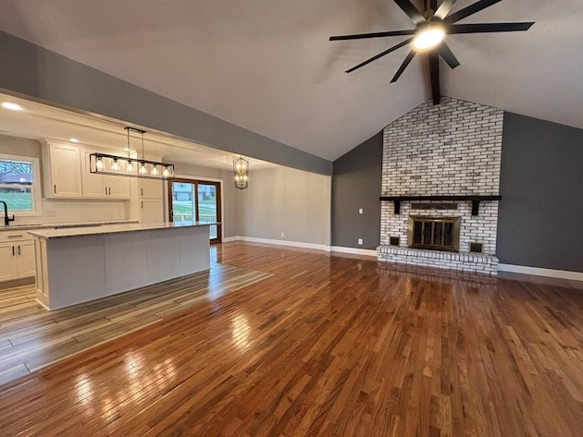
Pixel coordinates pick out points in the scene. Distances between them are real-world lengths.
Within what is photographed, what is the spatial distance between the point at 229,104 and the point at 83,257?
276 centimetres

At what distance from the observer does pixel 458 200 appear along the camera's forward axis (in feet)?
17.2

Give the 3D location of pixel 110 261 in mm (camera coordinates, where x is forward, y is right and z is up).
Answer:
(3548, -2556, -616)

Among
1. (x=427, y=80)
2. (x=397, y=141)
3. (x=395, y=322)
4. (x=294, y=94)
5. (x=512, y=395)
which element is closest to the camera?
(x=512, y=395)

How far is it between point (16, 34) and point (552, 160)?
7.27 metres

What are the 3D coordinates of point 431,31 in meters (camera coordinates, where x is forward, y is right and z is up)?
(2.33, 1.31, 1.74)

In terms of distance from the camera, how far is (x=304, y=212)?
24.9 ft

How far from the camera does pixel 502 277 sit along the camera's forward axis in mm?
4552

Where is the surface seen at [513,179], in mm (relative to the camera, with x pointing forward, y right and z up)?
(4840, 4300, 752)

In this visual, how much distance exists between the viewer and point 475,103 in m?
5.05

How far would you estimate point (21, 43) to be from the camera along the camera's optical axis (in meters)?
1.87

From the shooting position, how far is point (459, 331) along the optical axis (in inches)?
104

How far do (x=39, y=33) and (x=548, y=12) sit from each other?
14.7ft

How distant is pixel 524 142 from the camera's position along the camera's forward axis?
4.73 m

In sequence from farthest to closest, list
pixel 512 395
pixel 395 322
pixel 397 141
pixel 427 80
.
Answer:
pixel 397 141 > pixel 427 80 > pixel 395 322 > pixel 512 395

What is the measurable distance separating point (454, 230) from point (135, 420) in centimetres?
586

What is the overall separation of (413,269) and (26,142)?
764cm

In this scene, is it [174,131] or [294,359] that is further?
[174,131]

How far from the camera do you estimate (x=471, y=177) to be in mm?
5174

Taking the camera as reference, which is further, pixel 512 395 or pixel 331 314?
pixel 331 314

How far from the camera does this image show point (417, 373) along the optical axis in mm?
1999

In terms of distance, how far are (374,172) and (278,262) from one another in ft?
10.7

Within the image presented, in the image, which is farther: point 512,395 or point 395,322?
point 395,322
